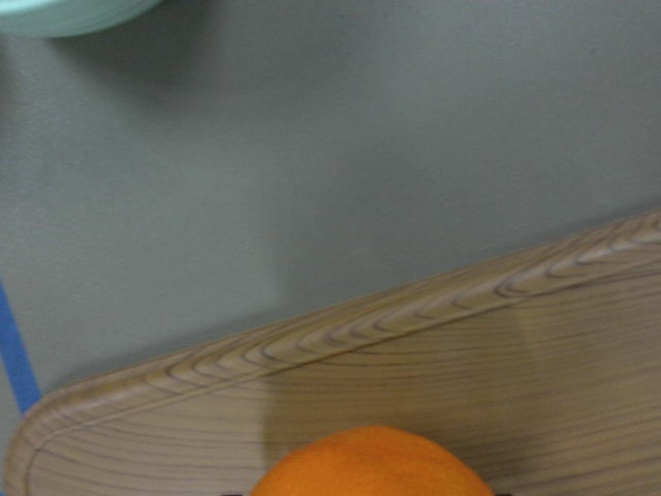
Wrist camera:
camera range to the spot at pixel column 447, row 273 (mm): 171
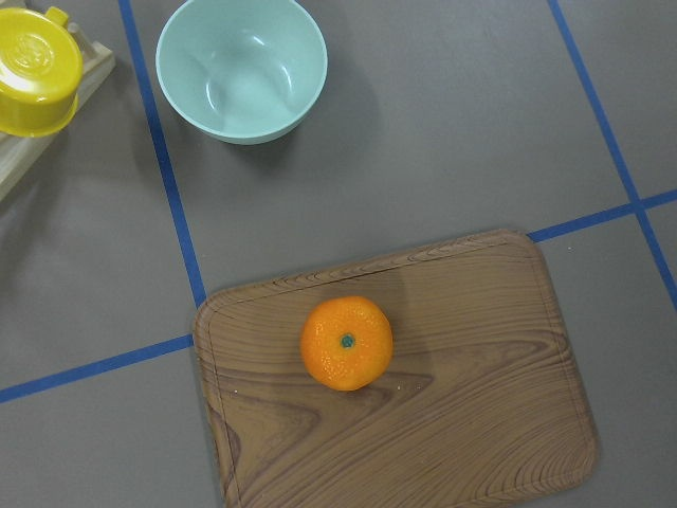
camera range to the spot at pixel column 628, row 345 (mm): 427
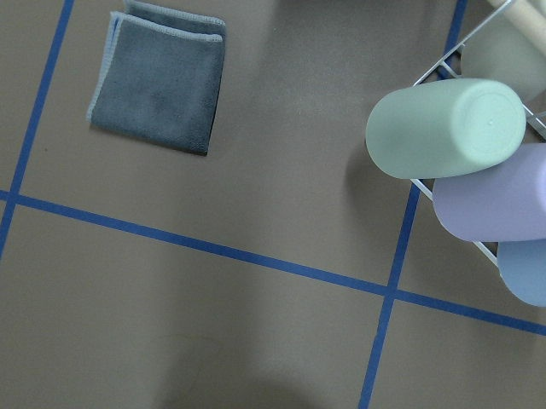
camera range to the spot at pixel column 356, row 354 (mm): 395
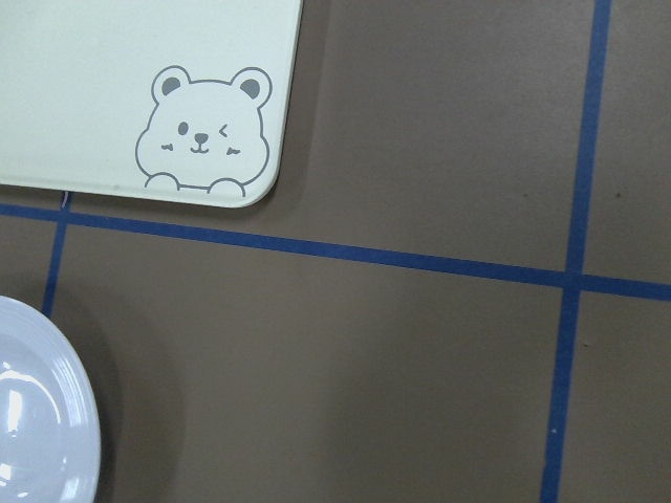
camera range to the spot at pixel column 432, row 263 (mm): 326
